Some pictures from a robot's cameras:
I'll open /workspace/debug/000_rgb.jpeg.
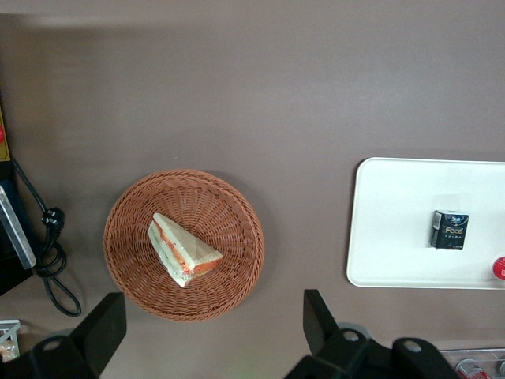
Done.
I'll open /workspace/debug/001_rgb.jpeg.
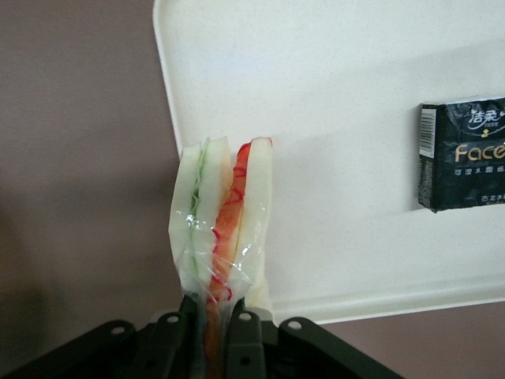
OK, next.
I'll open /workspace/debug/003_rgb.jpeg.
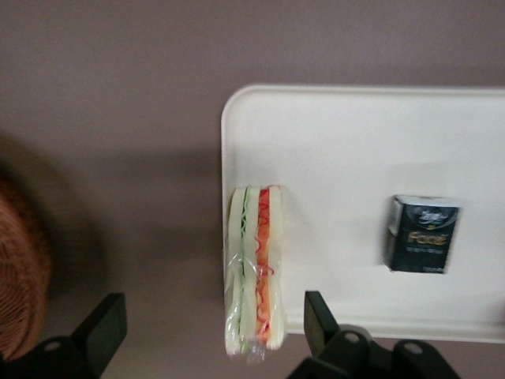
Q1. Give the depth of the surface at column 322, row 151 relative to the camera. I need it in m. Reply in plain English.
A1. Its depth is about 0.296 m.

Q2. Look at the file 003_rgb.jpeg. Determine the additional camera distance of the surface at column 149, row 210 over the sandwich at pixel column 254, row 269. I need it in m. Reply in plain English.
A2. 0.068 m behind.

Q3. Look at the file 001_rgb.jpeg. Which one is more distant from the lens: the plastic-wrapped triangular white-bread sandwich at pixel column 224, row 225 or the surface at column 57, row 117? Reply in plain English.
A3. The surface at column 57, row 117 is the more distant one.

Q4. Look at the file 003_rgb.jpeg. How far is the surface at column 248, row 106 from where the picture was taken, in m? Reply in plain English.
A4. Depth: 0.288 m.

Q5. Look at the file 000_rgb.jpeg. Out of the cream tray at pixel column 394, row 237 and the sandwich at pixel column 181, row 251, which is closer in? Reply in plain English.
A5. It looks like the sandwich is nearer.

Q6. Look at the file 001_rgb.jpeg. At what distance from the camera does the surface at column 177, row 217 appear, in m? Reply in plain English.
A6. The camera is 0.137 m from the surface at column 177, row 217.

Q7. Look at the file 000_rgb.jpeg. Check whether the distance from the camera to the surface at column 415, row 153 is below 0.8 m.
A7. Yes

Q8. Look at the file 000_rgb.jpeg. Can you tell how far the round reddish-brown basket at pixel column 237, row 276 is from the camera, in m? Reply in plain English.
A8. Estimated at 0.597 m.

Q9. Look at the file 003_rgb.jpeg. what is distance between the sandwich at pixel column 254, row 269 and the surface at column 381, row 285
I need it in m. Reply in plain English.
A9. The distance is about 0.164 m.

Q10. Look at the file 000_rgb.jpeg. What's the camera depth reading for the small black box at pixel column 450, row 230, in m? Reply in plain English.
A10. 0.585 m from the camera.

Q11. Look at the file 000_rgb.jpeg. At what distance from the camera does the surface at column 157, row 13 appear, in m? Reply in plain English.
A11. That's 0.532 m.

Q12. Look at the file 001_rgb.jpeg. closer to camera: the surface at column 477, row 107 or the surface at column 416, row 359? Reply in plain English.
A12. Should be the surface at column 477, row 107.

